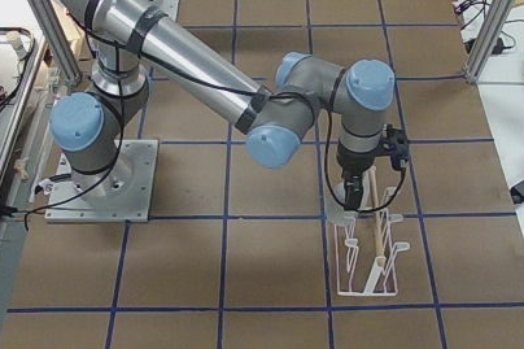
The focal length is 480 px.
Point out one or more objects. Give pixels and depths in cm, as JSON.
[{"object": "white wire cup rack", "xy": [365, 252], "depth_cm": 113.1}]
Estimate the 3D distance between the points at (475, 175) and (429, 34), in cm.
56.0
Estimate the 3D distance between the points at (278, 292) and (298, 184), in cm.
30.2
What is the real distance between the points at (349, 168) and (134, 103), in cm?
53.4
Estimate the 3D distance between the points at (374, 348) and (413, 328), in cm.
9.8
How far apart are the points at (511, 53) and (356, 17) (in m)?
0.529
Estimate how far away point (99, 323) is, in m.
1.050
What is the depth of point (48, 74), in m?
2.515
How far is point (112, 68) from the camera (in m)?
0.999
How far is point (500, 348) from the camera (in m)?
1.014
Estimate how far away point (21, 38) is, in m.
2.442
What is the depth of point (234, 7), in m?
1.594
